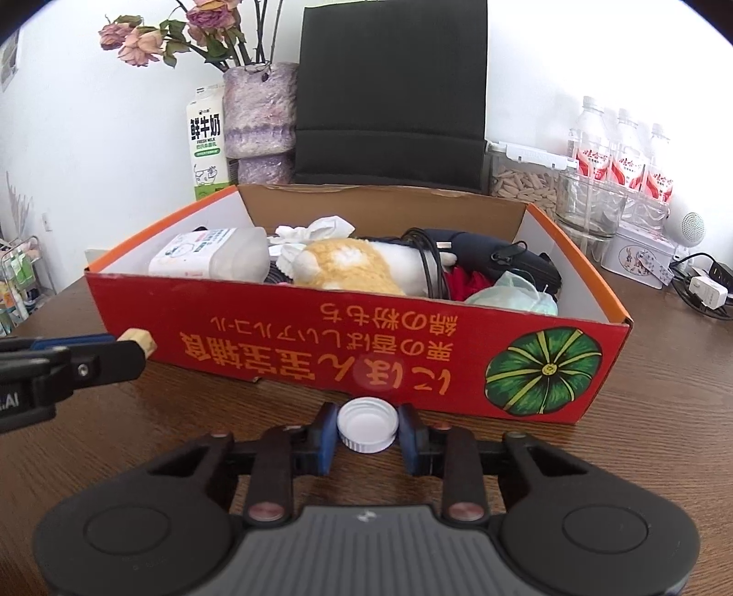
Tell me which of the white bottle cap near (367, 424) and the seed jar near (527, 183) sits nearer to the lens.
The white bottle cap
Distance of the block near (140, 341) from the lens?
14.3 cm
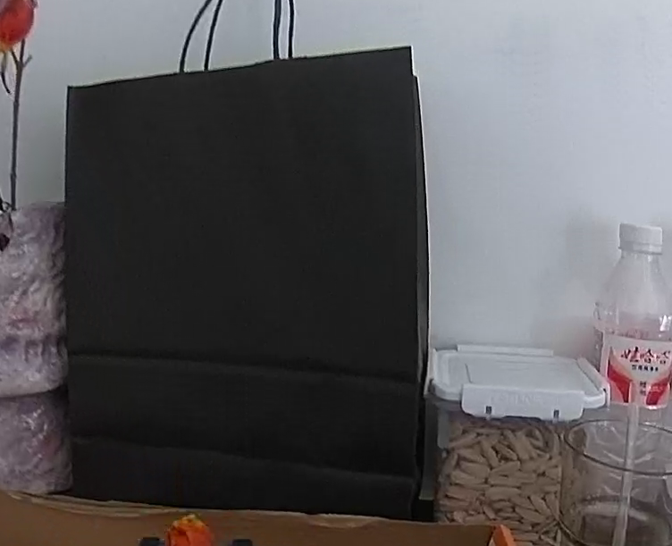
Tell me which of the box near (283, 539) and the seed jar near (507, 441) sits nearer to the lens.
The box
Distance of the spot at (2, 331) from the lens?
45.8 cm
